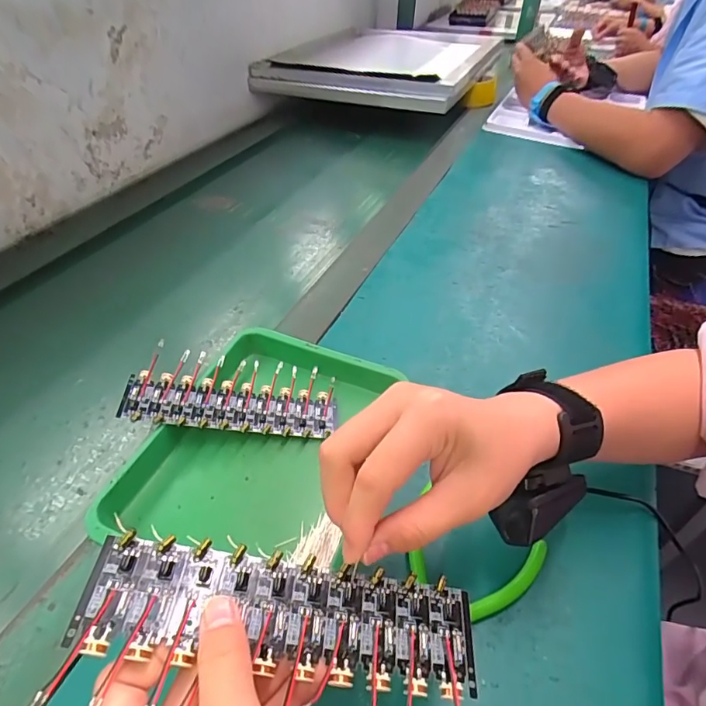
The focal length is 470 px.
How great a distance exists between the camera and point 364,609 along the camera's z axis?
0.671 ft

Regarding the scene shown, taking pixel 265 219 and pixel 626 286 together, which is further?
pixel 265 219

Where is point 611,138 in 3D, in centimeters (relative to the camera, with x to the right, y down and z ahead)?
(42.8, -35.5, 77.1)

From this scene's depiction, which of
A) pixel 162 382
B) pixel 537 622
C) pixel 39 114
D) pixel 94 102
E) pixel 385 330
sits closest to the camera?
pixel 537 622

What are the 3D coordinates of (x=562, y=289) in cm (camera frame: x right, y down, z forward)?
(24.4, -7.4, 54.5)

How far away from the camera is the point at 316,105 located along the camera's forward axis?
0.921 metres

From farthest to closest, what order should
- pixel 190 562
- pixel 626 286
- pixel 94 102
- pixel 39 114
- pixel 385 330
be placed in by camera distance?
pixel 94 102 → pixel 39 114 → pixel 626 286 → pixel 385 330 → pixel 190 562

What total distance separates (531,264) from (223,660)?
0.535 meters

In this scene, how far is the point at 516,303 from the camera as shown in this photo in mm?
519

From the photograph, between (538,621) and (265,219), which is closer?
(538,621)

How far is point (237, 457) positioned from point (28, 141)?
0.545 metres

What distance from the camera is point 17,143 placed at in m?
0.592

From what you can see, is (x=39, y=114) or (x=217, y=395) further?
(x=39, y=114)

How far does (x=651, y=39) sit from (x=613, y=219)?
3.759ft

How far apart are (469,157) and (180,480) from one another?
70.3cm

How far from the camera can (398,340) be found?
458mm

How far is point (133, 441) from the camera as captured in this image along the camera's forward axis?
0.378 metres

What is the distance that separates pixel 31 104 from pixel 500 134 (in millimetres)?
753

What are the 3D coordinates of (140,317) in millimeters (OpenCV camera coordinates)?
(-245, -41, 538)

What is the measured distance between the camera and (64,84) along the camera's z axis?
0.618 metres

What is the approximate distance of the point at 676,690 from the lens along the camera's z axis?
31.5 cm

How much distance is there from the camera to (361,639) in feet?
0.645

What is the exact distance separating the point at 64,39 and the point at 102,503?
0.613m
